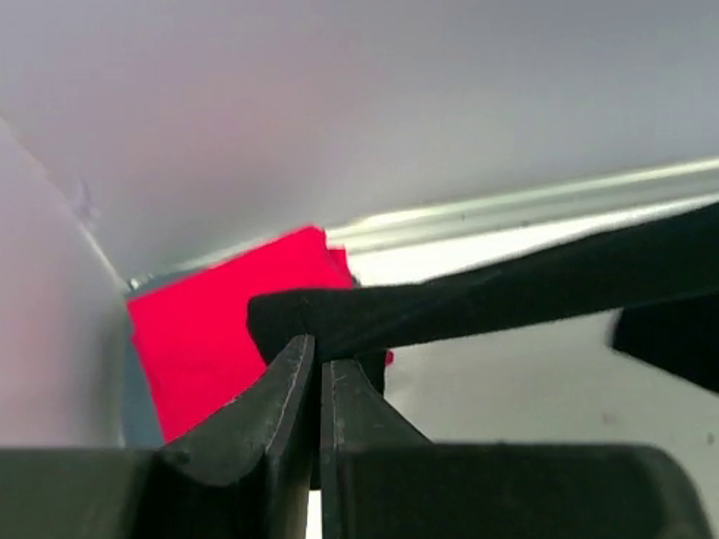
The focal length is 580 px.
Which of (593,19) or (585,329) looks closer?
(593,19)

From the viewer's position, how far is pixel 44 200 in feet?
1.950

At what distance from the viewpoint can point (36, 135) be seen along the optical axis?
1.858 ft

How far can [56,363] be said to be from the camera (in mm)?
562

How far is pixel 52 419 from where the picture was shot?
0.536 m

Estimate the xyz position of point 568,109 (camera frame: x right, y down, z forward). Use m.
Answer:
(0.235, -0.180, 0.655)

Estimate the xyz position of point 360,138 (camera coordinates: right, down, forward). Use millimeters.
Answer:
(1, -145, 644)

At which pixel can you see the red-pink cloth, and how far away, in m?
(209,334), 0.579 m

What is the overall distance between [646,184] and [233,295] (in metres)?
0.547

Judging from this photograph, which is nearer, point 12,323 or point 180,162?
point 12,323

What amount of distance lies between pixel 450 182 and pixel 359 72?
21.1 cm

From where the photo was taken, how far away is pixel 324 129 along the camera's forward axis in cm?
62.5

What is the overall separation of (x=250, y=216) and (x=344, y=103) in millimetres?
201

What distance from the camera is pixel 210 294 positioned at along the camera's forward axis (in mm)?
595

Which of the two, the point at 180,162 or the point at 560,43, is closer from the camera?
the point at 560,43

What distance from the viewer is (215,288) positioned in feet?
1.958

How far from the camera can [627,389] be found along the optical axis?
60.5 cm

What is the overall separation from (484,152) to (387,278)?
0.190m
